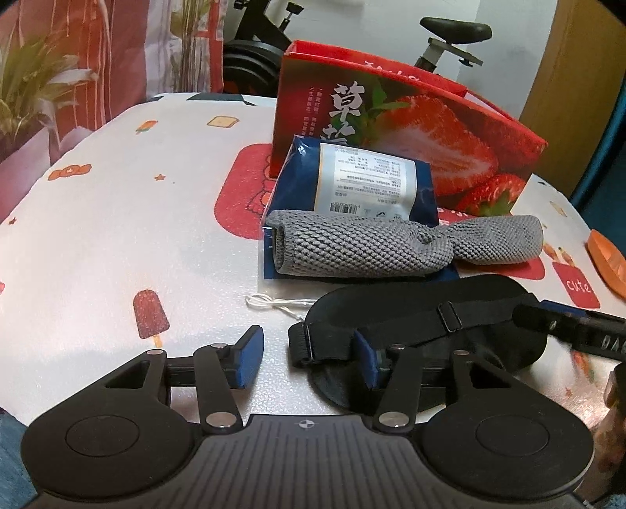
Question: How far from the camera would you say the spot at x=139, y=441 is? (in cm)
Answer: approximately 4.6 centimeters

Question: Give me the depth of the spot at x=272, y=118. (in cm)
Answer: approximately 41.3 centimeters

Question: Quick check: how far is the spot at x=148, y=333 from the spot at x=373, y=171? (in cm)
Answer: approximately 21.0 centimeters

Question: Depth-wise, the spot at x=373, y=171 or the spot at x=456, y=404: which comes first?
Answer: the spot at x=456, y=404

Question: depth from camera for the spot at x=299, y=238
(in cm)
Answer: approximately 16.9 centimeters

